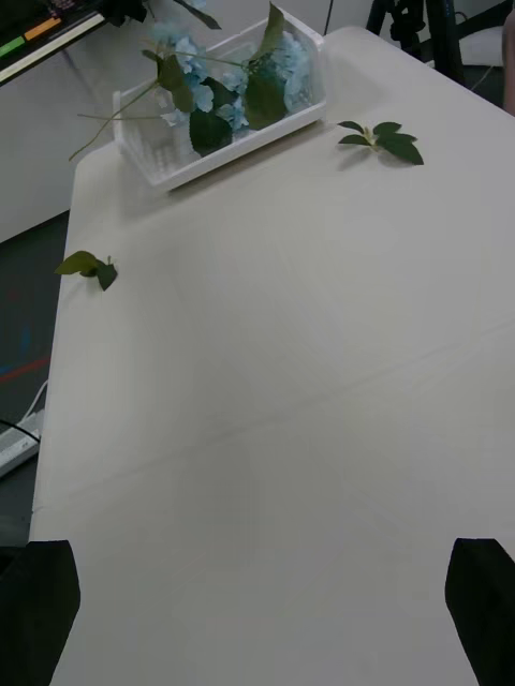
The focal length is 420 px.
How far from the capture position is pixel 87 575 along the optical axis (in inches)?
15.54

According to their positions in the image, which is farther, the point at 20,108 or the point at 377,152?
the point at 20,108

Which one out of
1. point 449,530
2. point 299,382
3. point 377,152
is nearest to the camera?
point 449,530

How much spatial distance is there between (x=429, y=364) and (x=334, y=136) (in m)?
0.472

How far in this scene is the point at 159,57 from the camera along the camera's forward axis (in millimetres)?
725

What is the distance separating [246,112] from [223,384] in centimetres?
55.5

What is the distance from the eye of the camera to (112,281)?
2.190 ft

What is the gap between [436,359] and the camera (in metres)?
0.403

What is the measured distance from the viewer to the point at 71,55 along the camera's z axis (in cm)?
201.3

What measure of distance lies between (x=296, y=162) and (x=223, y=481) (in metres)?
0.528

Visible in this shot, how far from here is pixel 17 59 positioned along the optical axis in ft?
5.552

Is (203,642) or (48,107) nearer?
(203,642)

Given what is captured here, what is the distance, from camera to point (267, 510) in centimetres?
37.3

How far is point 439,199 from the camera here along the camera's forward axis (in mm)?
528

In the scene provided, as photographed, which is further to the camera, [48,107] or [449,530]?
[48,107]

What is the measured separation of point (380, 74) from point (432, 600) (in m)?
0.837

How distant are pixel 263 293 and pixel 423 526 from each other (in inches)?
12.54

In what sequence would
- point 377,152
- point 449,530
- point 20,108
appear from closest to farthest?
point 449,530
point 377,152
point 20,108

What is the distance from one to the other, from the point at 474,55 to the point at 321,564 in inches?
101.49

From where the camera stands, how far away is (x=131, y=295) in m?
0.629

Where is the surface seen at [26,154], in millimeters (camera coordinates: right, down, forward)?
(-1268, -1067, 2345)

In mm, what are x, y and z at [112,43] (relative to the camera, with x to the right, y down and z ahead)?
(-673, -1451, 2005)

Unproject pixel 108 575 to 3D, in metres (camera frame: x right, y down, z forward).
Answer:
(-0.133, 0.214, 0.387)
